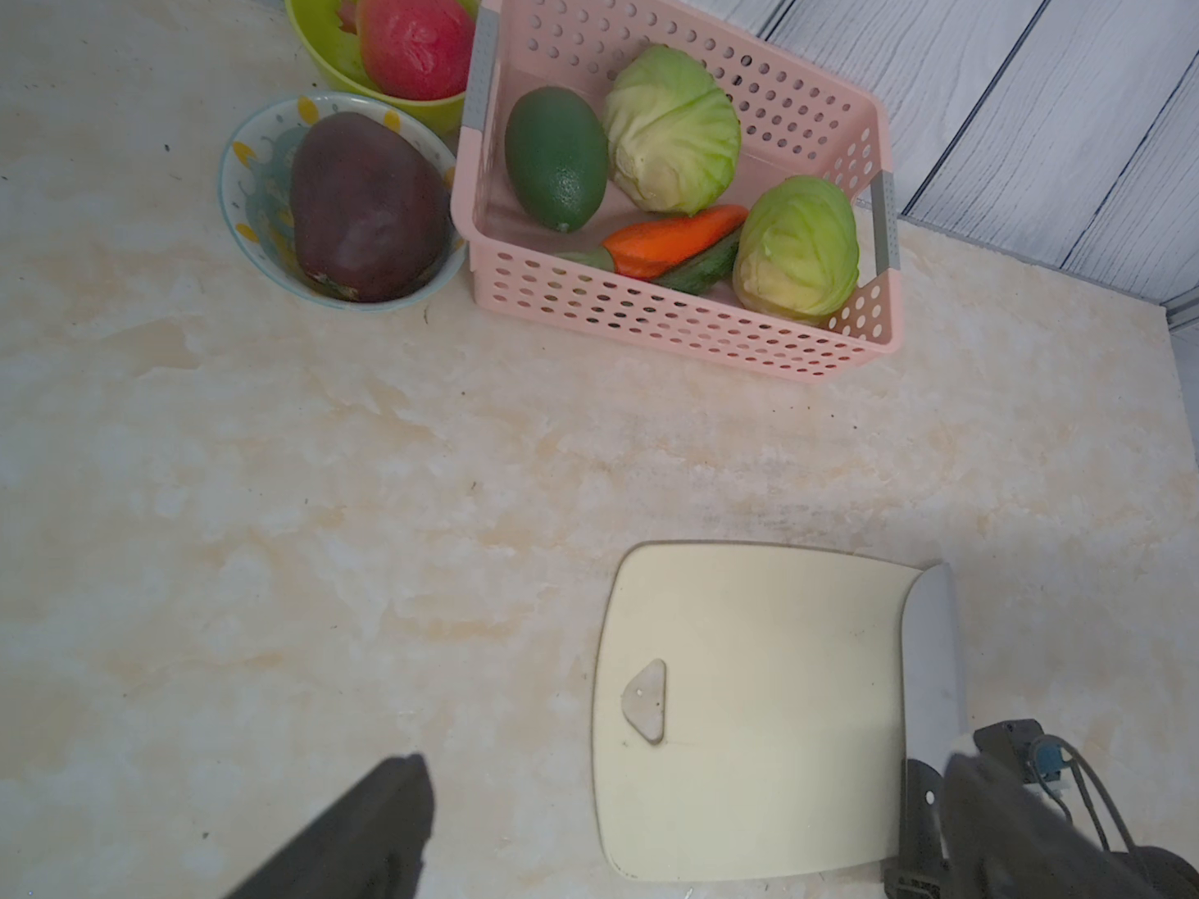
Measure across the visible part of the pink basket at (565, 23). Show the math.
Physical size ≈ 21.8 cm
Edges: (651, 346), (723, 24)
Apparent size = sqrt((723 - 651)^2 + (346 - 24)^2) = 330 px
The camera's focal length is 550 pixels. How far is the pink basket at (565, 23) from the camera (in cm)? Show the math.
Distance from the camera = focal length * physical size / apparent size = 550 * 21.8 / 330 = 36.3 cm
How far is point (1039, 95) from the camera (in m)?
0.457
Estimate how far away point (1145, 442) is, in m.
0.601
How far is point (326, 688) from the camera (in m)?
0.285
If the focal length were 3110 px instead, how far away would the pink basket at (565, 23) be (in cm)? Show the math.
Distance from the camera = focal length * physical size / apparent size = 3110 * 21.8 / 330 = 205.4 cm
